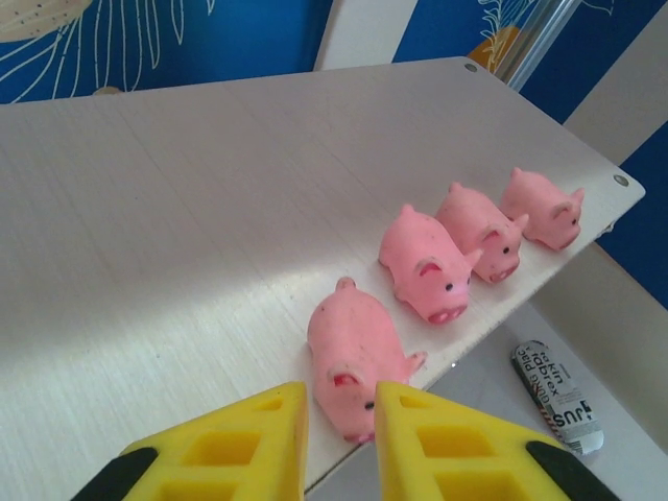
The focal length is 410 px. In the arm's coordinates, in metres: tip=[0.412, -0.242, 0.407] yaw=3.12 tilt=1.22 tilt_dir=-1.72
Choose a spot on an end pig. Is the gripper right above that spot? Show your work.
End pig: at (352, 351)
Going straight down, the gripper lands at: (298, 457)
Gap right in the image ≈ 0.010 m
Gap up in the image ≈ 0.023 m
Image right, in the arm's axes = (cos(yaw), sin(yaw)) = (cos(3.12), sin(3.12)) = (-1.000, 0.022)
Image up, in the arm's axes = (-sin(yaw), cos(yaw)) = (-0.022, -1.000)
Move = gap right · image right + gap up · image up = 0.010 · (-1.000, 0.022) + 0.023 · (-0.022, -1.000) = (-0.011, -0.023) m
Target = tip + move = (0.412, -0.242) + (-0.011, -0.023) = (0.401, -0.265) m
Distance to move = √((-0.011)² + (-0.023)²) = 0.025 m
Lined up (within 0.02 m)? 0.025 ≥ 0.02, so no
